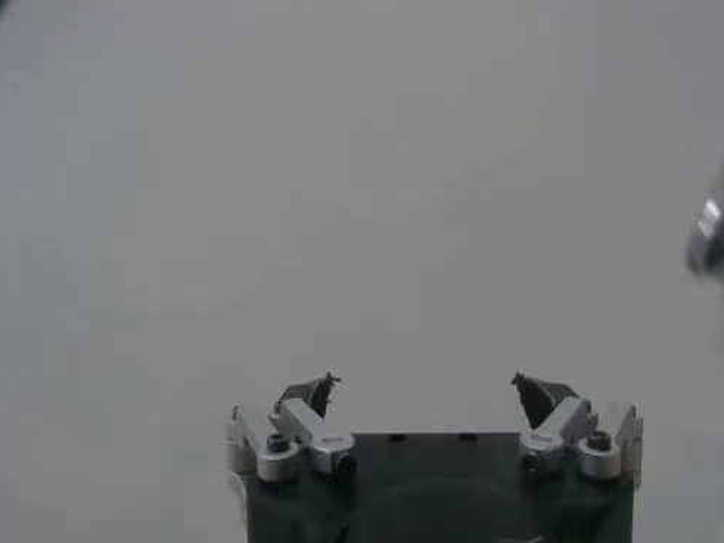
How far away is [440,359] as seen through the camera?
66.1 centimetres

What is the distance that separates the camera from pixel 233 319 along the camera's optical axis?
2.410 ft

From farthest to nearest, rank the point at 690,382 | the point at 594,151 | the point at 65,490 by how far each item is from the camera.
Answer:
the point at 65,490, the point at 594,151, the point at 690,382

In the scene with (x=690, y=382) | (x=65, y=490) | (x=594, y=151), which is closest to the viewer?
(x=690, y=382)

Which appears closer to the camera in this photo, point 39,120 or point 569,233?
point 569,233

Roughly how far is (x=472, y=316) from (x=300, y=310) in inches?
9.77

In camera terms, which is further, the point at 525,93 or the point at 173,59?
the point at 173,59

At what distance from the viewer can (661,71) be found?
2.043 ft

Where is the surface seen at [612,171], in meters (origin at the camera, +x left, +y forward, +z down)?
(-0.335, 0.623, -0.133)

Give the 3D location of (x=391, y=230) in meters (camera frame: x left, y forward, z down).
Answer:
(-0.043, 0.694, -0.058)

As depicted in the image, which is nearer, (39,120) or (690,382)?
(690,382)

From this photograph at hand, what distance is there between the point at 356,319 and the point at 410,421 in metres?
0.160

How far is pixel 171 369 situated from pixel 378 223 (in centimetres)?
37.9

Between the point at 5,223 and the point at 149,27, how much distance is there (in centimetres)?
38.7

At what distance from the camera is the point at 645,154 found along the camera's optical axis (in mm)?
614

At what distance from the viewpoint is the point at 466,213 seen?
2.199 feet

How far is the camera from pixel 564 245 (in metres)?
0.631

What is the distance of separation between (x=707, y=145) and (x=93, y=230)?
890 mm

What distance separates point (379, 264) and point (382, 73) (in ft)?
0.928

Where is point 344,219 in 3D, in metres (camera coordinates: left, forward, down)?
(0.024, 0.710, -0.076)

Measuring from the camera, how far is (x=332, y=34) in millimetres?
732

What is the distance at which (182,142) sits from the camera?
76.4 cm

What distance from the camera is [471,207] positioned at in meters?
0.669
